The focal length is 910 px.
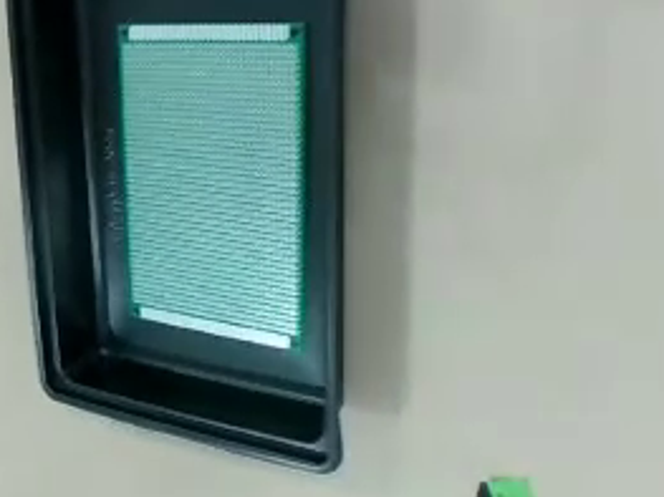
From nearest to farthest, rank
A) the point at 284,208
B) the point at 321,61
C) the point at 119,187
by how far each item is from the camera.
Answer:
the point at 321,61 → the point at 284,208 → the point at 119,187

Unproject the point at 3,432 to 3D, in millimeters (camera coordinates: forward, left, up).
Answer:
(432, 165, -95)

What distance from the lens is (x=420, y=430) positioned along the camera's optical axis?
1.077 feet

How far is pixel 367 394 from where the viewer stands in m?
0.334

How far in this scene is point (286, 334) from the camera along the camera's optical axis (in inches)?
13.43

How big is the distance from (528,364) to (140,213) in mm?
164

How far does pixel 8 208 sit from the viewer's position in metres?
0.391

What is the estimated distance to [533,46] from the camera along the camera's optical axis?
27.7cm

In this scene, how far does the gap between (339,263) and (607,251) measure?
87 millimetres

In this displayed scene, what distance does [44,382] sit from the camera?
36.3 cm

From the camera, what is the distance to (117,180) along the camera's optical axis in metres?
0.358

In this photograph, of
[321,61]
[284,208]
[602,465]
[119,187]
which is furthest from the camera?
[119,187]

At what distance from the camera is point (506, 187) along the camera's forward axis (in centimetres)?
29.2

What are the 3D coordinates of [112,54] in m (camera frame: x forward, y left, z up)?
(0.344, 0.086, 0.077)

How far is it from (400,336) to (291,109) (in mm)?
89

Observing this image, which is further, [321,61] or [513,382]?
[513,382]

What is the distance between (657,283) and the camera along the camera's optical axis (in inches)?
10.93

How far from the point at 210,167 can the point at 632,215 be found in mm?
155

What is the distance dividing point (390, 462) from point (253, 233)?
101mm

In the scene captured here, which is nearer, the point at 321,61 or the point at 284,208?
the point at 321,61

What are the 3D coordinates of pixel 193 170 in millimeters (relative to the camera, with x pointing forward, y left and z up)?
(343, 53, 30)

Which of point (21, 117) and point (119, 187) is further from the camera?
point (119, 187)

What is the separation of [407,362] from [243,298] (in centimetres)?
6.9
